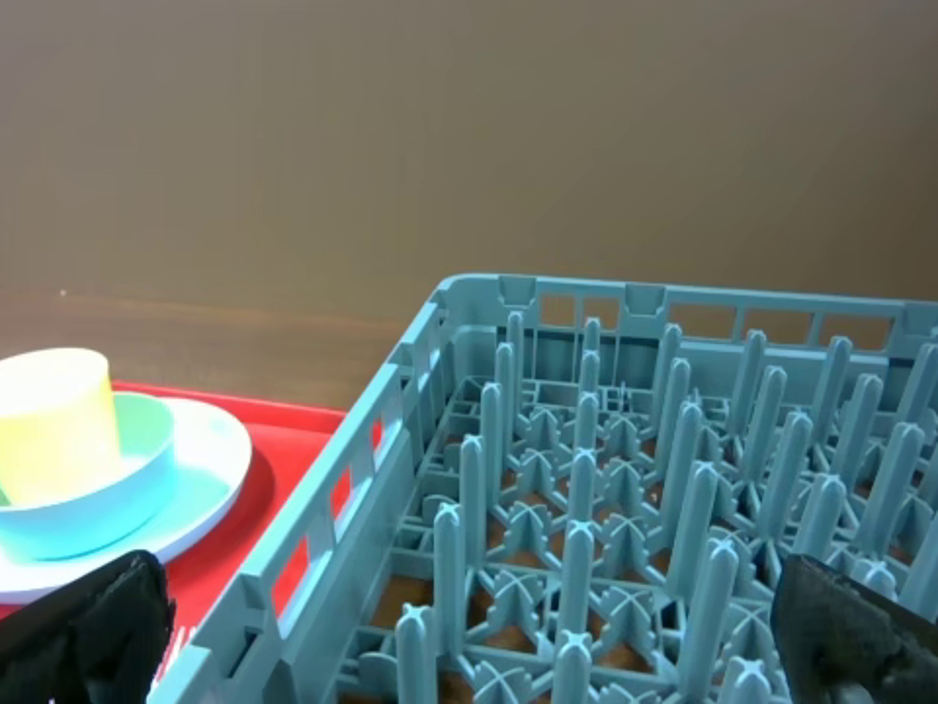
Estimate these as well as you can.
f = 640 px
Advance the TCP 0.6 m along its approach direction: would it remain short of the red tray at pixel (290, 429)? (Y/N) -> N.
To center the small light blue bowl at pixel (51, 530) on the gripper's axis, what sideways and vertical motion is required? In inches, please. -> 8.4 in to the left, 5.7 in down.
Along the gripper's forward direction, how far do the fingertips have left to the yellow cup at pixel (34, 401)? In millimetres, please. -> 213 mm.
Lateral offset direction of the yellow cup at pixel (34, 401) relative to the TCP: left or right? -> Left.
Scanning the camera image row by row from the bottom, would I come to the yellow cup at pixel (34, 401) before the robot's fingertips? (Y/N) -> N.
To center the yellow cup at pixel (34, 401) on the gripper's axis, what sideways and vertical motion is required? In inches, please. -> 9.0 in to the left, 3.5 in down.
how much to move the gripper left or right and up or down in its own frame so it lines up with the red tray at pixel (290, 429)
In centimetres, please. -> 13.5 cm to the left, 17.7 cm down.
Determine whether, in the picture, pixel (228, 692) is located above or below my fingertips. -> Below.
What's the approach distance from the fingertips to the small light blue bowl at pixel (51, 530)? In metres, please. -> 0.178 m.
